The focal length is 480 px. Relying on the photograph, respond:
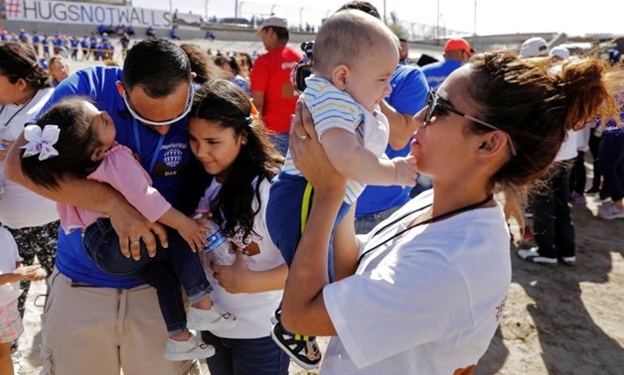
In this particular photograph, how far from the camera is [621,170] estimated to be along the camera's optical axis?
22.4 ft

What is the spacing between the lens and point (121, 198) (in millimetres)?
1836

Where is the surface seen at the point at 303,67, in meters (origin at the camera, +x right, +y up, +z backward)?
(-0.04, 0.51, -2.05)

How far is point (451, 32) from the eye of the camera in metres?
57.5

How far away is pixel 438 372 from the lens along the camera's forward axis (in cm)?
130

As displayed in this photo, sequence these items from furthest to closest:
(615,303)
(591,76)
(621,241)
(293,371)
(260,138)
(621,241), (615,303), (293,371), (260,138), (591,76)

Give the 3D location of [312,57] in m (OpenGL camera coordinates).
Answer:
(0.00, 0.49, -1.81)

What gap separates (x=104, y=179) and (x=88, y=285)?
20.7 inches

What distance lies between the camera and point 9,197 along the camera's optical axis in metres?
3.18

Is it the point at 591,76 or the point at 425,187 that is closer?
the point at 591,76

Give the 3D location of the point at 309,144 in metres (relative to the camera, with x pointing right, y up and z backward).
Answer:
(-0.01, 0.14, -1.51)

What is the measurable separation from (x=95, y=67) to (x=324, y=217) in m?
1.36

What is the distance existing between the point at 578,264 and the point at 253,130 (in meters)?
4.89

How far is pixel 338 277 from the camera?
1.66m

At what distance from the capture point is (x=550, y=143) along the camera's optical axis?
139 cm

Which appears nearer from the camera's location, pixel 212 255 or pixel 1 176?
pixel 212 255

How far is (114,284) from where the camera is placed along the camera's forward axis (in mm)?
2076

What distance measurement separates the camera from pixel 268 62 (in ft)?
17.9

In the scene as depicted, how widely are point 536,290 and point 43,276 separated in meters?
4.40

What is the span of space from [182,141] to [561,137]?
143 cm

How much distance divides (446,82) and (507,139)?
0.27 metres

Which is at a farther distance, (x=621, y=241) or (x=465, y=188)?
(x=621, y=241)

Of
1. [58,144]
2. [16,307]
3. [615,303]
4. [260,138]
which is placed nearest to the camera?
[58,144]
